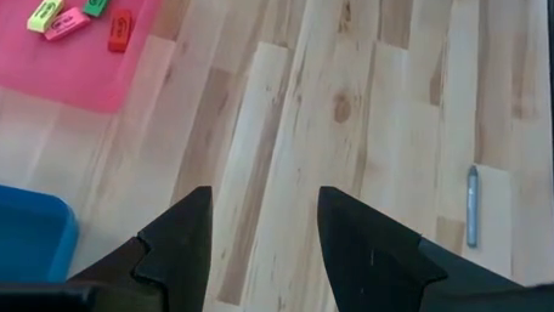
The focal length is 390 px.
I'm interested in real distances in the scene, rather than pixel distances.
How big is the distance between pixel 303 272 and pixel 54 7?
38.0 centimetres

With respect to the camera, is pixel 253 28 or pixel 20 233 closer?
pixel 20 233

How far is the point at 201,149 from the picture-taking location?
1.311ft

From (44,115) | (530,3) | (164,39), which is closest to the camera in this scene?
(44,115)

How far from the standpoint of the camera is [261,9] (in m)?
0.462

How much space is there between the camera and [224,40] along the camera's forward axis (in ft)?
1.443

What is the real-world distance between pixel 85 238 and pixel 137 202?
0.188ft

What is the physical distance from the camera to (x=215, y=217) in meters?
0.384

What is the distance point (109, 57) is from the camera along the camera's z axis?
1.329 ft

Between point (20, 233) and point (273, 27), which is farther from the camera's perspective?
point (273, 27)

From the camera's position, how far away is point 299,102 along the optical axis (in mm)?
437

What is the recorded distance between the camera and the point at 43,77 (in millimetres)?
382

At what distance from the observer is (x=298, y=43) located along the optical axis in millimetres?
459

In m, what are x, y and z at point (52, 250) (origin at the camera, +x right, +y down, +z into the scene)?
(-0.204, 0.087, 0.341)

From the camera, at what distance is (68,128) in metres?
0.375

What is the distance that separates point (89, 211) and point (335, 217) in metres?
0.330

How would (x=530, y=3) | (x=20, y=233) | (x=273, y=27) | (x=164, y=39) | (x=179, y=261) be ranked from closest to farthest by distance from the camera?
(x=179, y=261), (x=20, y=233), (x=164, y=39), (x=273, y=27), (x=530, y=3)

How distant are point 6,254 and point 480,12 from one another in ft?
1.989

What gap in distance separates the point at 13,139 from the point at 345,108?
1.139 ft

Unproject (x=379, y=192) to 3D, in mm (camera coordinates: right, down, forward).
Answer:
(106, 38, 427)

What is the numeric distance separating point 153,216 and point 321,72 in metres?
0.243

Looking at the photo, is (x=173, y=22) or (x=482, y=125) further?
(x=482, y=125)

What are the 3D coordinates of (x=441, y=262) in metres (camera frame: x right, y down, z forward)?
(0.027, 0.018, 0.069)
